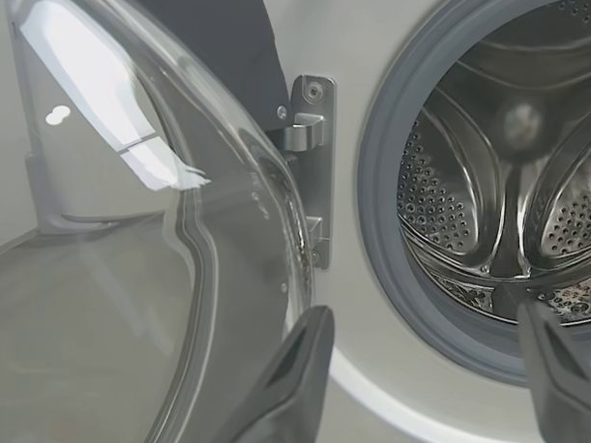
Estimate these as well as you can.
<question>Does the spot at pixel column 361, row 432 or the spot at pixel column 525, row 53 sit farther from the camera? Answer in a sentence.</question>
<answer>Of the spot at pixel column 361, row 432 and the spot at pixel column 525, row 53, the one farther from the camera is the spot at pixel column 525, row 53.</answer>
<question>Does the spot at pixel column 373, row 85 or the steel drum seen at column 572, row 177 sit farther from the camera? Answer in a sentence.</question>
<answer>Of the spot at pixel column 373, row 85 and the steel drum seen at column 572, row 177, the one farther from the camera is the steel drum seen at column 572, row 177.</answer>
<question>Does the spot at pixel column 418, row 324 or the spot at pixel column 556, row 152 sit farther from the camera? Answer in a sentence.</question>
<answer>Of the spot at pixel column 418, row 324 and the spot at pixel column 556, row 152, the one farther from the camera is the spot at pixel column 556, row 152.</answer>
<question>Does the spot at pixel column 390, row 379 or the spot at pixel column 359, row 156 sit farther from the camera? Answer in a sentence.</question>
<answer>Of the spot at pixel column 390, row 379 and the spot at pixel column 359, row 156, the one farther from the camera is the spot at pixel column 390, row 379.</answer>
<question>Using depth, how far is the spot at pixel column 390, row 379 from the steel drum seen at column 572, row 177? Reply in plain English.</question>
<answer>Straight-line distance, the spot at pixel column 390, row 379 to the steel drum seen at column 572, row 177: 363 millimeters.</answer>
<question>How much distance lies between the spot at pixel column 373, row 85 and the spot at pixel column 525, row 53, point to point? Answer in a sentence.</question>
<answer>The distance from the spot at pixel column 373, row 85 to the spot at pixel column 525, row 53 is 314 millimeters.</answer>
